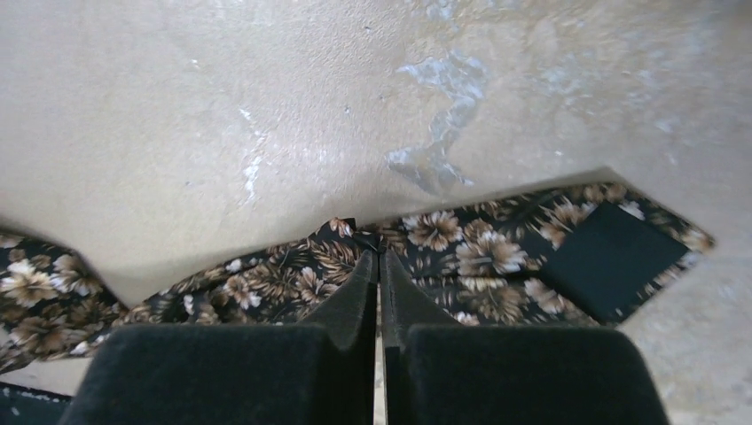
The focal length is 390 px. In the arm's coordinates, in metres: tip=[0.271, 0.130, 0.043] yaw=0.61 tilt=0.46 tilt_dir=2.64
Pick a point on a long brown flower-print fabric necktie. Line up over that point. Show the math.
Long brown flower-print fabric necktie: pixel (487, 251)
Spot straight below the gripper: (394, 219)
Offset right in the image ≈ 0.042 m
Offset up in the image ≈ -0.008 m
Image right, in the arm's axes = (cos(yaw), sin(yaw)) = (cos(0.61), sin(0.61)) = (0.820, 0.573)
Image up, in the arm's axes = (-sin(yaw), cos(yaw)) = (-0.573, 0.820)
Move = offset right × image right + offset up × image up = 0.042 × (0.820, 0.573) + (-0.008) × (-0.573, 0.820) = (0.039, 0.018) m
Goal = tip + move = (0.271, 0.130) + (0.039, 0.018) = (0.310, 0.148) m
Length of the move = √(0.039² + 0.018²) = 0.043 m
Lined up to begin with (within 0.02 m)? 0.043 ≥ 0.02, so no
